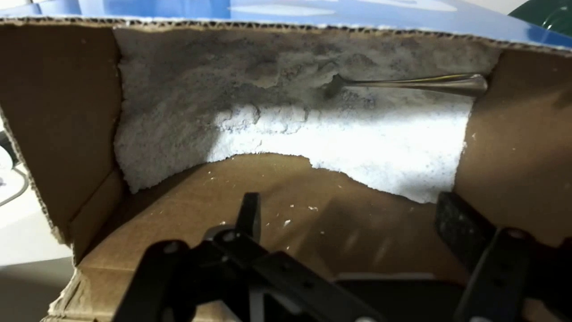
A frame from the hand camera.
[request] Measure how far the white soap at (x=286, y=121) and the silver spoon at (x=420, y=84) are from each other.
[reply] 5.1 inches.
[request] Measure how far the spot at (x=290, y=165) and the spot at (x=276, y=288) are from each other.
[reply] 10.0 inches.
[request] Measure how far the spot at (x=107, y=310) and the spot at (x=102, y=24) are from each other.
[reply] 6.6 inches.
[request] Measure how far the spot at (x=278, y=241) and the spot at (x=331, y=275) are from each other.
[reply] 1.9 inches.
[request] is the silver spoon at (x=420, y=84) more distant from the lens than the white soap at (x=286, y=121)
[reply] No.
